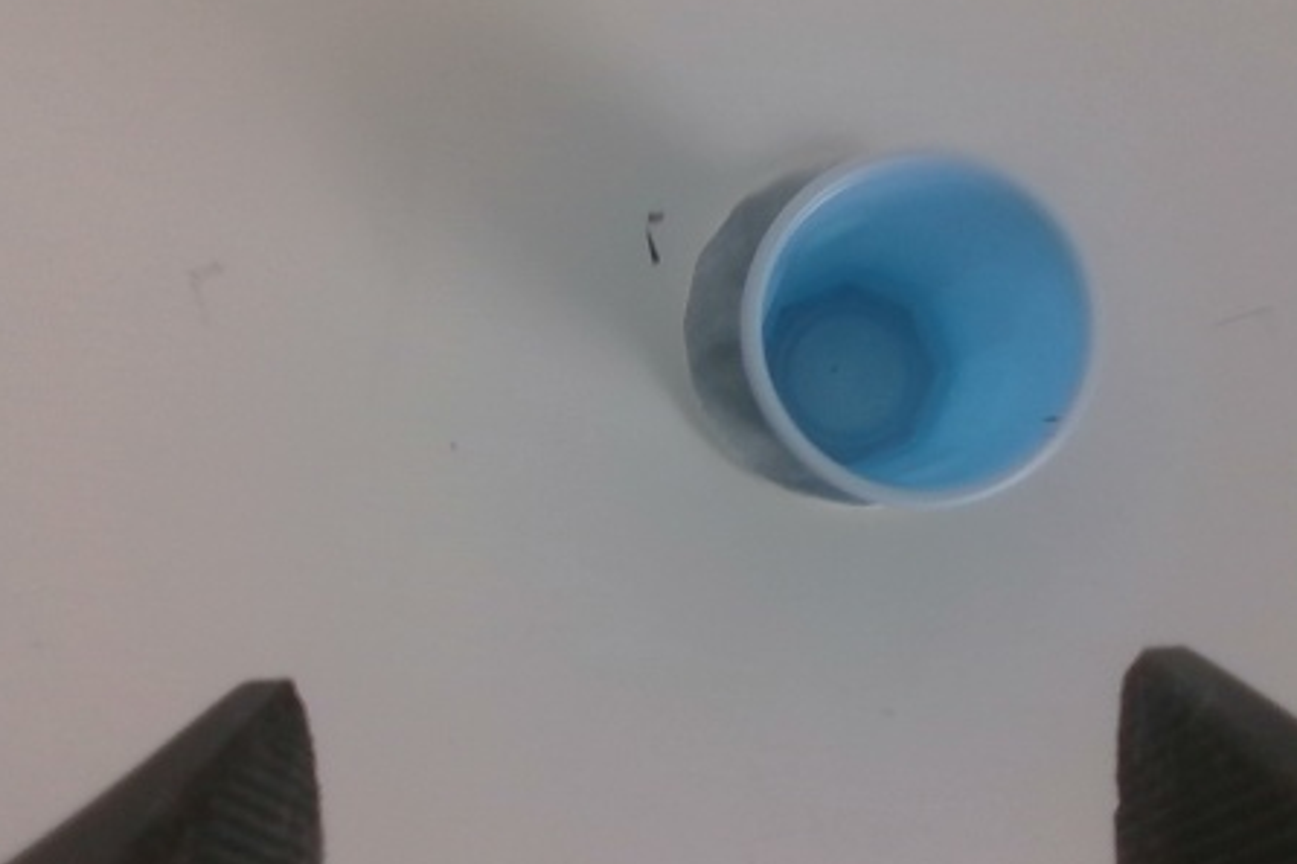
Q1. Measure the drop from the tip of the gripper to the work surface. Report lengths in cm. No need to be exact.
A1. The drop is 22cm.

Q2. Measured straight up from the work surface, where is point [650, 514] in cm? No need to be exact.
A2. Its height is 0cm.

